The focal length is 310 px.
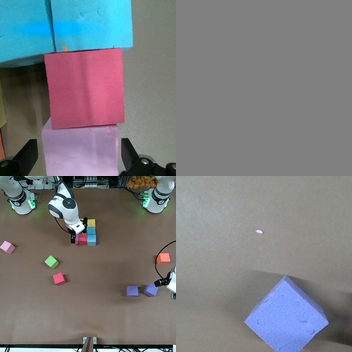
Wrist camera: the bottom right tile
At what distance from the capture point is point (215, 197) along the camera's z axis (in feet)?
1.18

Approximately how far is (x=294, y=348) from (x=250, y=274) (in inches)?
4.15

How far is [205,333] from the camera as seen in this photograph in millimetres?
372

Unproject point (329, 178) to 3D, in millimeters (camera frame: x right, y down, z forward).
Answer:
(72, -94, 346)

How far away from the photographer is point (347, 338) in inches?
14.01

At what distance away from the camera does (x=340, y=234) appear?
34.9 centimetres

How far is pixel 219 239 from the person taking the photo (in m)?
0.36

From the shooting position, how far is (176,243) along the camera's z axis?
0.37 meters

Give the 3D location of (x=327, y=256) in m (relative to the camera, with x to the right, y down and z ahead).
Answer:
(0.073, -0.008, 0.352)

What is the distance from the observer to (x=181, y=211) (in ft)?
1.20

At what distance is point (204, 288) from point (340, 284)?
160 millimetres

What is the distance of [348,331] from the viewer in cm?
35.5

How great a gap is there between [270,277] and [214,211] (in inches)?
3.97

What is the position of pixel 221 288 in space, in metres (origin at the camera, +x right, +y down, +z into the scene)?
(-0.051, 0.030, 0.367)

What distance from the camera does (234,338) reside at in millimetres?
369

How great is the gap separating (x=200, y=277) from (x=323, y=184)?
178mm

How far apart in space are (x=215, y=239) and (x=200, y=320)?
100 mm

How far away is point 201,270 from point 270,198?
0.382 ft
